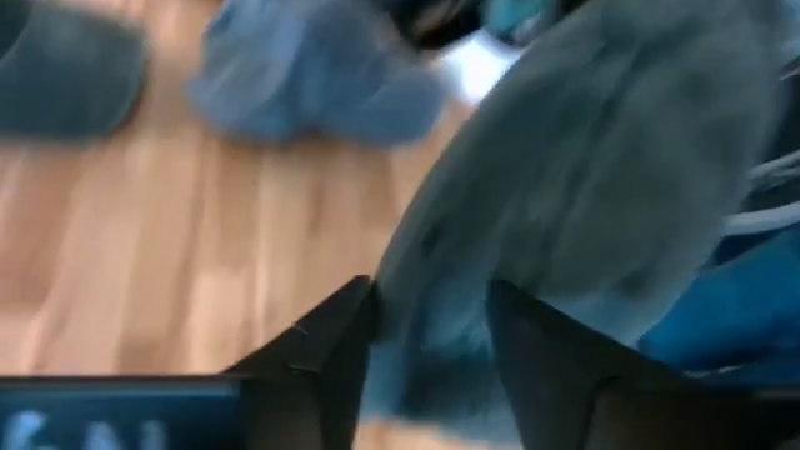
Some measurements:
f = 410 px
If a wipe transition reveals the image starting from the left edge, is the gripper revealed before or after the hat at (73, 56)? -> After
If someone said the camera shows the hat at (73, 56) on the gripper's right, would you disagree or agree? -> Disagree
